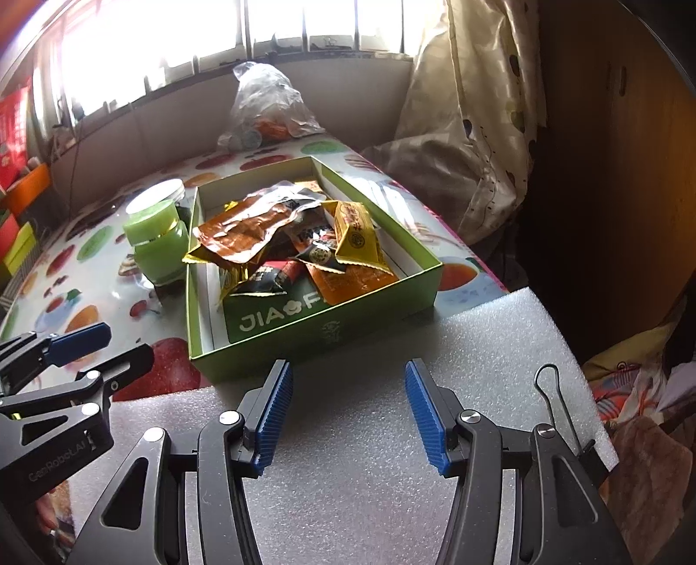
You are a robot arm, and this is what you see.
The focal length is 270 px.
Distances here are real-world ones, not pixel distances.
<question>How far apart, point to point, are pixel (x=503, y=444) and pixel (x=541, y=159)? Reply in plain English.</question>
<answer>The estimated distance from pixel (x=541, y=159) to pixel (x=503, y=444) is 29.2 in.</answer>
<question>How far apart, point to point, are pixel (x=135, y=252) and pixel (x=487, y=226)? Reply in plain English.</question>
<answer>The estimated distance from pixel (x=487, y=226) to pixel (x=135, y=252) is 23.6 in.</answer>
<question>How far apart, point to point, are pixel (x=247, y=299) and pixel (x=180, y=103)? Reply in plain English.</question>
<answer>The estimated distance from pixel (x=180, y=103) to pixel (x=247, y=299) is 25.4 in.</answer>
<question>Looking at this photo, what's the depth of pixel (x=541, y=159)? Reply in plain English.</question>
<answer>The camera is separated from pixel (x=541, y=159) by 19.3 in.</answer>
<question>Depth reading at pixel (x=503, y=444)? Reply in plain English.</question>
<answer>Along the camera's viewing axis, pixel (x=503, y=444) is 2.5 in out.</answer>
